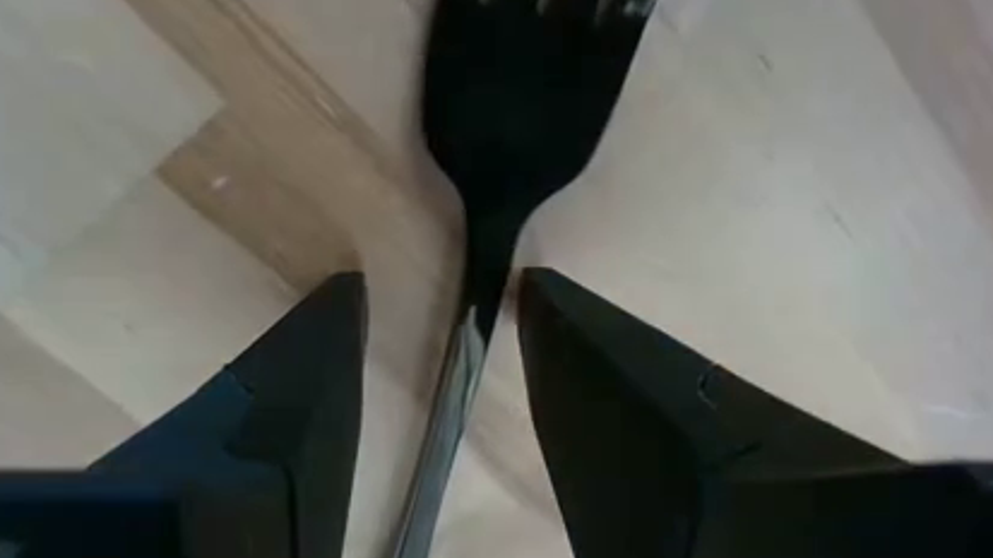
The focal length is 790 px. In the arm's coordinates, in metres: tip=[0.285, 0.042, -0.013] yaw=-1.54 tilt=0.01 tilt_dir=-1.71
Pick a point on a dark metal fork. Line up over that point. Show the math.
Dark metal fork: pixel (537, 32)
Going straight down, the gripper lands at: (463, 312)
Gap right in the picture ≈ 0.006 m
Gap up in the picture ≈ 0.040 m
Picture right, in the arm's axes = (cos(yaw), sin(yaw)) = (cos(-1.54), sin(-1.54)) = (0.031, -1.000)
Picture up, in the arm's axes = (-sin(yaw), cos(yaw)) = (1.000, 0.031)
Move = gap right × picture right + gap up × picture up = 0.006 × (0.031, -1.000) + 0.040 × (1.000, 0.031) = (0.040, -0.005) m
Goal = tip + move = (0.285, 0.042) + (0.040, -0.005) = (0.325, 0.037) m
Distance to move = √(0.040² + (-0.005)²) = 0.040 m
Lined up before moving (within 0.02 m)? 0.040 ≥ 0.02, so no
